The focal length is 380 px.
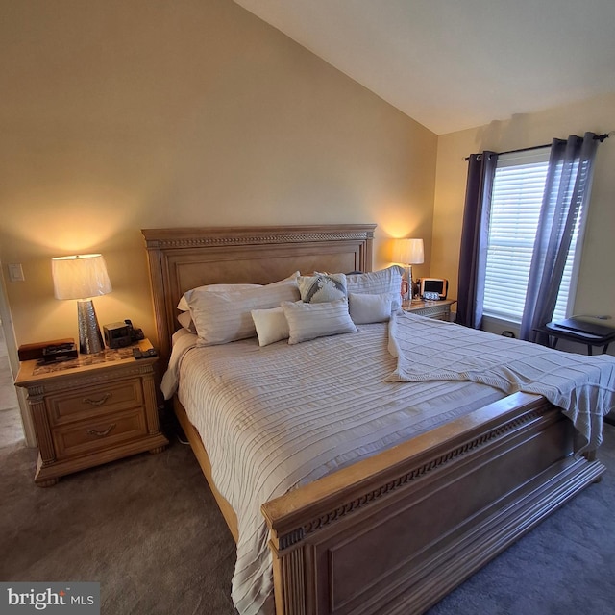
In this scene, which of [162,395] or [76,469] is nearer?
[76,469]

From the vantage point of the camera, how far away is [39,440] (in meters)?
2.17

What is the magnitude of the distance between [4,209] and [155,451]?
1752mm

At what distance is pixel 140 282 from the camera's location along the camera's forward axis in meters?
2.71

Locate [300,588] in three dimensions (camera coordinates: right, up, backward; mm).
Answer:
(-22, -848, -1136)

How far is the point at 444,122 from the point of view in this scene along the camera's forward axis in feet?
11.8

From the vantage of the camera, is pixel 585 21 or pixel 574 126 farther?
pixel 574 126

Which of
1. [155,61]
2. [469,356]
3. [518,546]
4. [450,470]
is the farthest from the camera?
[155,61]

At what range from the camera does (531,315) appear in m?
3.17

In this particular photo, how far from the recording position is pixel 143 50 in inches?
96.2

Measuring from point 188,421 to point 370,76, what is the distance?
3067 mm

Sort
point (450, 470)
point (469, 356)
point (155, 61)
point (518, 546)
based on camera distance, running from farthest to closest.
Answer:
point (155, 61) → point (469, 356) → point (518, 546) → point (450, 470)

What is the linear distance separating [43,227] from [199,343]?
121 cm

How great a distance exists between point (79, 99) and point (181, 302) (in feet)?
4.57

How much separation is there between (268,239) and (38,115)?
1.63m

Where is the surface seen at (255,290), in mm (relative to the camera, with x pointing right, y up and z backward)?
(-366, 117, -2631)

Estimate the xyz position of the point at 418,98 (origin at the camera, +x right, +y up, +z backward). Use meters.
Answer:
(0.98, 1.85, -3.33)

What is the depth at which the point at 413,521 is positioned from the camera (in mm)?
1376

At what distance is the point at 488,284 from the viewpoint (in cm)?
367

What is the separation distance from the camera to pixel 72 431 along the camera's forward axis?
227cm

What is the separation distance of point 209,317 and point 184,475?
97 centimetres

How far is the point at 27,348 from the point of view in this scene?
7.61ft

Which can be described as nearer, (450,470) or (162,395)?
(450,470)
